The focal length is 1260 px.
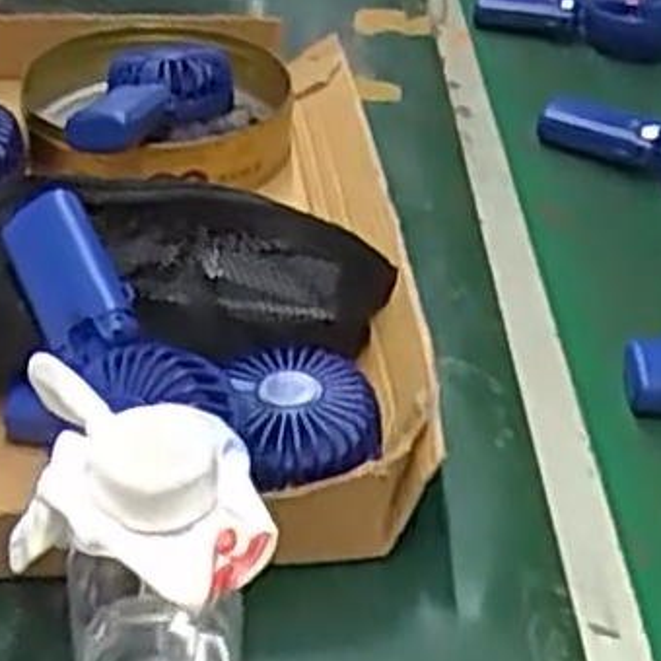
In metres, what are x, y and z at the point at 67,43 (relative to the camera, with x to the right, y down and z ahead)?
(-0.186, -0.202, 0.864)

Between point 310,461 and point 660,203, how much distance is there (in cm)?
43.2

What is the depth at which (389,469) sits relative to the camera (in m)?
0.56

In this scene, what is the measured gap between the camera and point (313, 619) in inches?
22.13

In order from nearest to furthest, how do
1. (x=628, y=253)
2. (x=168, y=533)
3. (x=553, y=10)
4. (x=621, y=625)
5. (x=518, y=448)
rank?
1. (x=168, y=533)
2. (x=621, y=625)
3. (x=518, y=448)
4. (x=628, y=253)
5. (x=553, y=10)

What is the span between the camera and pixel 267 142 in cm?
80.9

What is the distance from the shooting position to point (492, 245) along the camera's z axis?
820mm

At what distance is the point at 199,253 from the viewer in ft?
2.16

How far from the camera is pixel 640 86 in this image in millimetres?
1067

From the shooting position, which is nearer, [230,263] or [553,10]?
[230,263]

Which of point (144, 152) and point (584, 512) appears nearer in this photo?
point (584, 512)

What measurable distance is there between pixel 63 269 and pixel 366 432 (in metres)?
0.16

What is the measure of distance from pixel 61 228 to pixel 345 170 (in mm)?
276

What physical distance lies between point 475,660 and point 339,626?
5.9 centimetres

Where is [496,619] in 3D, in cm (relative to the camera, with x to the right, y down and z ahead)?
(7.1, 12.4, 56.5)

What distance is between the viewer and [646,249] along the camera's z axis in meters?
0.92

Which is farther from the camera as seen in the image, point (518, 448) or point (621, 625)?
point (518, 448)

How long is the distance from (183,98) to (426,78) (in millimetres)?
253

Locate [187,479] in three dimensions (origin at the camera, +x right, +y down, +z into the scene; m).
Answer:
(-0.047, 0.049, 0.420)

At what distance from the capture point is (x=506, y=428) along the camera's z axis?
662mm

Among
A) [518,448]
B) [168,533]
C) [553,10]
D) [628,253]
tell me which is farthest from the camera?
[553,10]

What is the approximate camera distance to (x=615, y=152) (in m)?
0.91

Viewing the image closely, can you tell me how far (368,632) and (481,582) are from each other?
0.06 m
